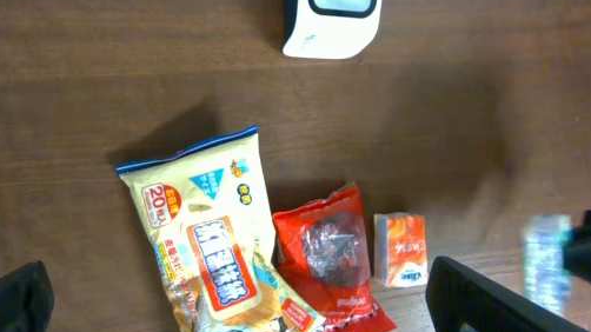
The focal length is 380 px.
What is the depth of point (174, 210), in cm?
34.9
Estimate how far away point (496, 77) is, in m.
0.50
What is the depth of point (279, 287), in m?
0.36
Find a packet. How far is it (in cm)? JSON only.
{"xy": [198, 190], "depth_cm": 35.2}
